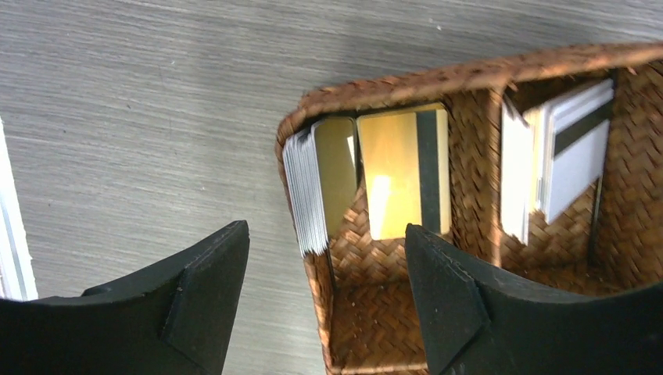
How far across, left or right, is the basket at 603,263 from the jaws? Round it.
19 centimetres to the right
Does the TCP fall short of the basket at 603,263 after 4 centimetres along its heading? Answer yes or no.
No
